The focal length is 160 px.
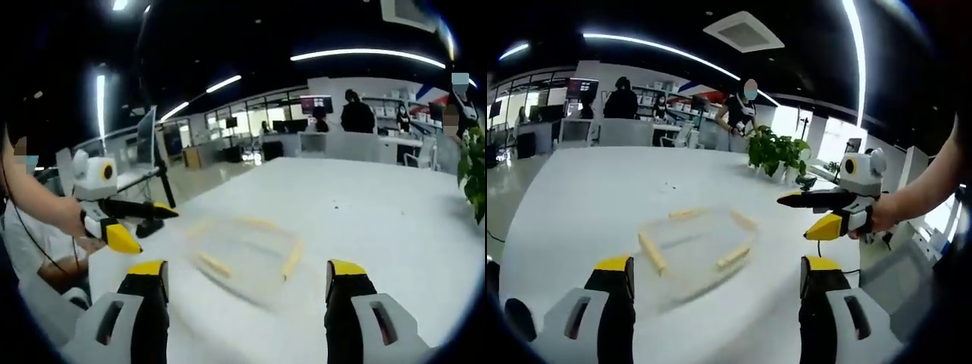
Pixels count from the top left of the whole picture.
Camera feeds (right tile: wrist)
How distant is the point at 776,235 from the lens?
1.252 feet

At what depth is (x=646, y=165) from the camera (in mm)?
627

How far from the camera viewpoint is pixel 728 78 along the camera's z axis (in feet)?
15.33

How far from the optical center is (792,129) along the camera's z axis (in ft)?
16.85

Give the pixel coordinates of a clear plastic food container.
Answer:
(693, 241)

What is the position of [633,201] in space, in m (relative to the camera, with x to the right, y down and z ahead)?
(-0.229, 0.046, 0.354)

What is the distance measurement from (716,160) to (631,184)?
0.65 m

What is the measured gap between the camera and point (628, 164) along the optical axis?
0.58 metres

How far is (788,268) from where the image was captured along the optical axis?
27.2 centimetres

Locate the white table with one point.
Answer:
(584, 197)

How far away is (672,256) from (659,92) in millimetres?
5758

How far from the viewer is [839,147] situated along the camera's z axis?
4451 millimetres

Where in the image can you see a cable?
(852,271)

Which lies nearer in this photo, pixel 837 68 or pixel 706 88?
pixel 837 68

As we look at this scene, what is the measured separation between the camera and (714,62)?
327.9cm

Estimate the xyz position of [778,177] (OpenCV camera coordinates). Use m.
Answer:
(0.300, -0.033, 0.859)

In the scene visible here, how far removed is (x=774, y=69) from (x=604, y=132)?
384.1 cm

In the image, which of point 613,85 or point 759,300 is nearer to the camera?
point 759,300

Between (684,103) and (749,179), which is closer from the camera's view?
(749,179)

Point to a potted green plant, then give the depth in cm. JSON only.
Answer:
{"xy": [775, 147], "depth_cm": 76.6}

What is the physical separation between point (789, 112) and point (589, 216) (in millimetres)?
6379
